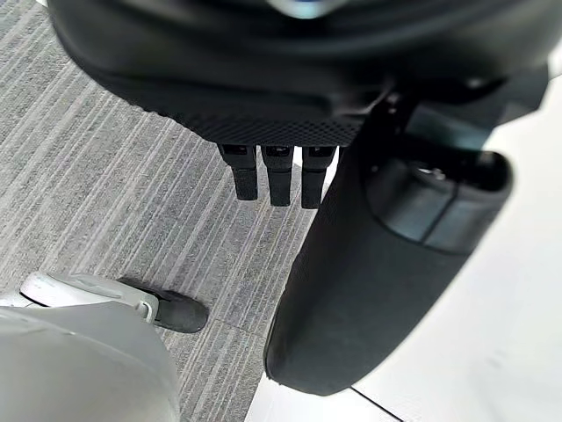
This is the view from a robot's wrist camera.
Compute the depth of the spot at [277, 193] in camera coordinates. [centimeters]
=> 18.6
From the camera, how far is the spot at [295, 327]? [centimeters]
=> 7.2
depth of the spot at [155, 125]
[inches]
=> 22.5
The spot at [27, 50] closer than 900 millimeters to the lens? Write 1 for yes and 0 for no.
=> 1
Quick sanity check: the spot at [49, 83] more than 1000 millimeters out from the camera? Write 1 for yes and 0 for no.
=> 0
